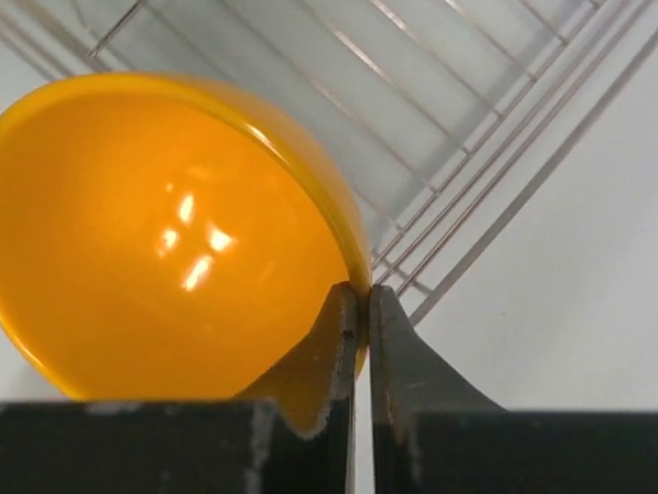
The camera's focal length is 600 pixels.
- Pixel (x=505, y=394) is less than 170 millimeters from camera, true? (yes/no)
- no
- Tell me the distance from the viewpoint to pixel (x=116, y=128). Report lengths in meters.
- 0.177 meters
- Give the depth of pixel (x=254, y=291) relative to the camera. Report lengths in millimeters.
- 205 millimeters
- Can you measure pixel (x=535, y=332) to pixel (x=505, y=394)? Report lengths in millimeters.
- 43 millimeters
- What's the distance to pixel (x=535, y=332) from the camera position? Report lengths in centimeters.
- 36.3 centimeters
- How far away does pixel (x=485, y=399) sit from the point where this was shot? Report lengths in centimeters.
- 8.1 centimeters
